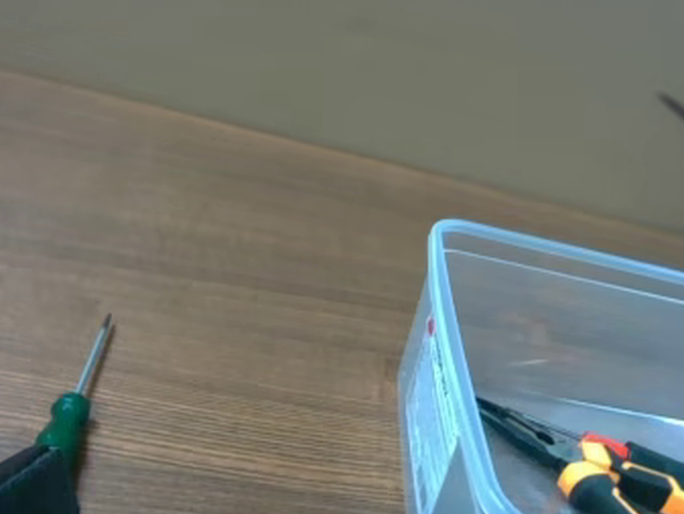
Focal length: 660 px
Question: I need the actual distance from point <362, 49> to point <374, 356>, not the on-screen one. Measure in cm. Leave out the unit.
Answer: 30.2

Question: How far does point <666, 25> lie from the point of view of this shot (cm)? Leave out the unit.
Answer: 54.8

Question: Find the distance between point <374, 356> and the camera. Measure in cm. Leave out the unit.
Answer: 38.4

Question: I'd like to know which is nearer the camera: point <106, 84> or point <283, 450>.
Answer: point <283, 450>

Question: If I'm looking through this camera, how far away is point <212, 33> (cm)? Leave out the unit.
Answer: 56.7

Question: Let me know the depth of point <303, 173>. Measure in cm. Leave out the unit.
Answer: 55.6

